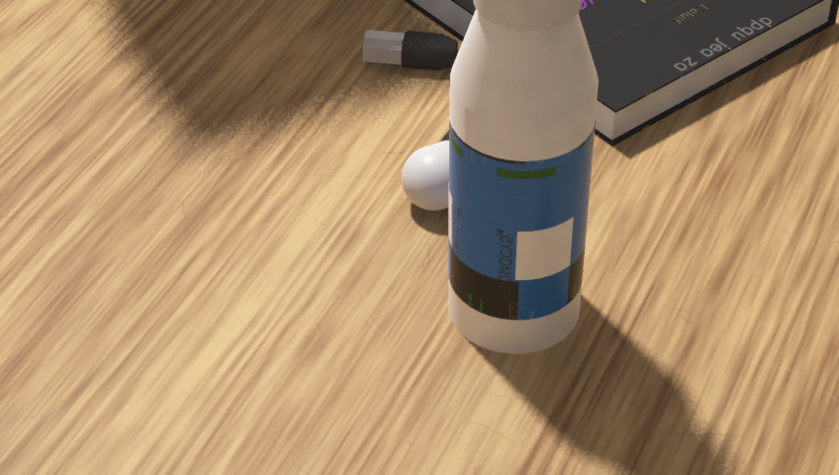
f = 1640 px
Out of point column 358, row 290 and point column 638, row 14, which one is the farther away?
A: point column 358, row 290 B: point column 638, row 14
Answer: B
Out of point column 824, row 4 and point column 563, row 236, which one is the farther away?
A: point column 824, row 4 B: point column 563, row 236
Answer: A
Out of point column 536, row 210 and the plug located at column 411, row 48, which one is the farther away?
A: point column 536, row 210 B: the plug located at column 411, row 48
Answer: B
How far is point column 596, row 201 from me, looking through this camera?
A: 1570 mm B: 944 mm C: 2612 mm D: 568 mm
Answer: D
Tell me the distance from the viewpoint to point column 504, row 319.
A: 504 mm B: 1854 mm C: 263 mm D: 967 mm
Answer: A
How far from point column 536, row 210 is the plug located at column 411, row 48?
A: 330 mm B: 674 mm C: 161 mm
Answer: C
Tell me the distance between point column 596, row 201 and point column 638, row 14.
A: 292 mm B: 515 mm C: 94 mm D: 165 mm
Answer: C
